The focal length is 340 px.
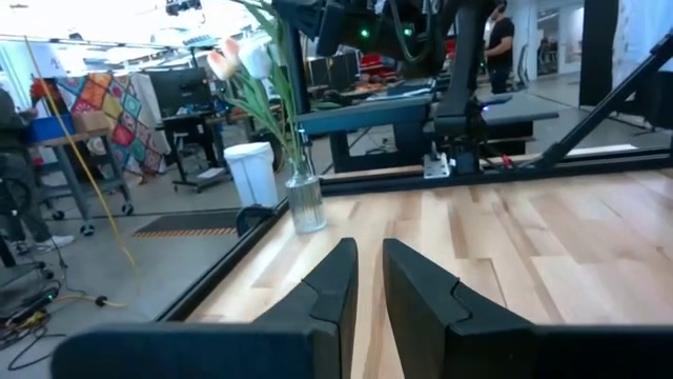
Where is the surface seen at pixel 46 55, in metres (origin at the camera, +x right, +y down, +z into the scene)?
(-3.875, -1.815, 4.459)

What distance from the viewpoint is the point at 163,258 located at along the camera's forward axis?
260.3cm

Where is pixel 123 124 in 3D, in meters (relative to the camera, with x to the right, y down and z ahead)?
(-3.113, -0.976, 4.864)

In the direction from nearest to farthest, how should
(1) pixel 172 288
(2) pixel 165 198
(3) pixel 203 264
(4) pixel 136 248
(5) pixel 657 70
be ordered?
(5) pixel 657 70 < (1) pixel 172 288 < (3) pixel 203 264 < (4) pixel 136 248 < (2) pixel 165 198

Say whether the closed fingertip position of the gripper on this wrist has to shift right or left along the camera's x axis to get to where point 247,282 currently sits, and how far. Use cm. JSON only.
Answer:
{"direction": "left", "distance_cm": 13.5}

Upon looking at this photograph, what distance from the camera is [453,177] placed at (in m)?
0.677

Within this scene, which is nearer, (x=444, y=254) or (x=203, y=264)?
(x=444, y=254)

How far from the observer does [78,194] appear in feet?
11.198

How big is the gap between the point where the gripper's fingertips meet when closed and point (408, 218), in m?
0.474

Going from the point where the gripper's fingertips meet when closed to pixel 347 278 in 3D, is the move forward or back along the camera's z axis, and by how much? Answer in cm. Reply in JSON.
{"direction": "back", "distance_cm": 3.4}

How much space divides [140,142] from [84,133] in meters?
1.684

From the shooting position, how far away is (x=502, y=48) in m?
4.321

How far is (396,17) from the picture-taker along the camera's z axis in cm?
47.3

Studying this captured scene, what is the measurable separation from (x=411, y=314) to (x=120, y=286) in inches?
108.32

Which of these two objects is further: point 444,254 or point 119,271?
point 119,271

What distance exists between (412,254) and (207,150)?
5004mm

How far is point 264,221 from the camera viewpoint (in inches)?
24.78

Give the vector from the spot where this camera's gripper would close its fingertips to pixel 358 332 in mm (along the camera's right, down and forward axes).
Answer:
(8, 119, 226)

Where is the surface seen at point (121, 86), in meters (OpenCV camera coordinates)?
(-3.116, -1.509, 4.817)

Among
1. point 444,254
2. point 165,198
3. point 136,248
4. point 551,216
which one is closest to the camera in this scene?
point 444,254

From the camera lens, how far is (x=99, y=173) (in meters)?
3.944

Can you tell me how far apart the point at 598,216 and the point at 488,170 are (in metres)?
0.233

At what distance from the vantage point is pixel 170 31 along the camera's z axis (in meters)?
4.954

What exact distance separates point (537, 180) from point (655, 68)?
246 mm

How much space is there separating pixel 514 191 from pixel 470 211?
114 mm

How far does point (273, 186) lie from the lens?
3.350 metres

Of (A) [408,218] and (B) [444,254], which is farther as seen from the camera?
(A) [408,218]
